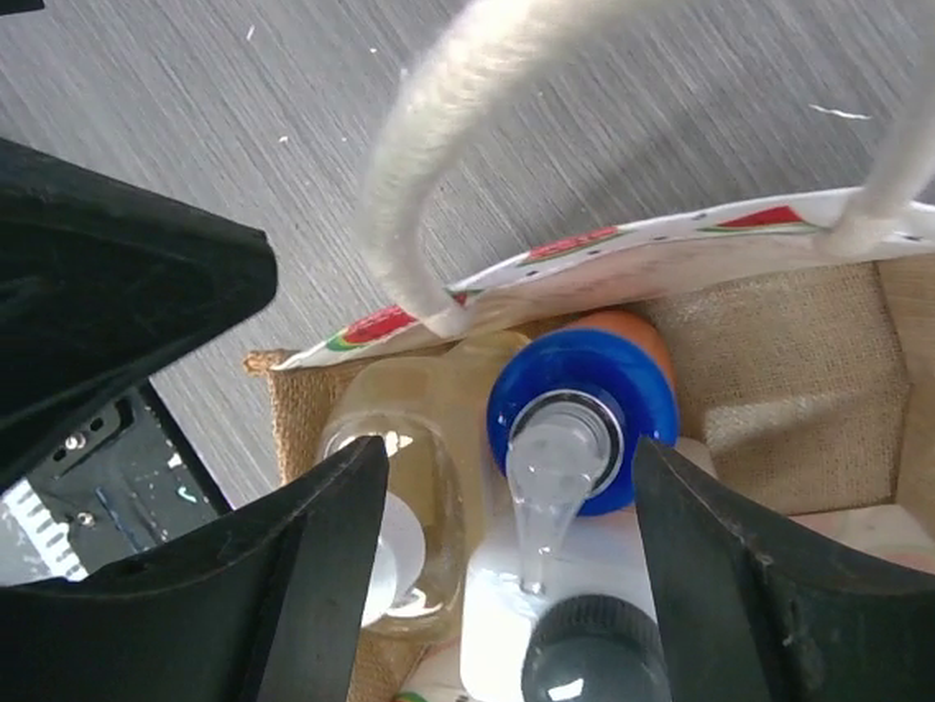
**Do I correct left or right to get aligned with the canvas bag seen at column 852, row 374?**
right

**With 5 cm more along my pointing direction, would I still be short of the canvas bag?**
yes

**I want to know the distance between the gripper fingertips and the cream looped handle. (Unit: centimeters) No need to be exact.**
10 cm

